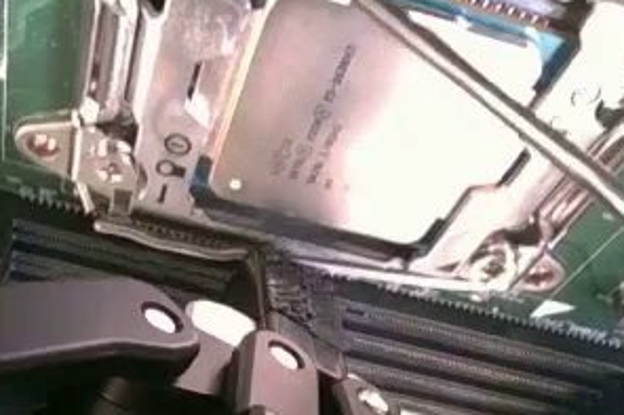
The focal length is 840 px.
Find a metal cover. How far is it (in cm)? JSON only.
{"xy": [348, 135], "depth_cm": 12.3}
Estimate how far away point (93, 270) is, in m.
0.164
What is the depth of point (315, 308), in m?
0.152
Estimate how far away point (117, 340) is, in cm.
10.6
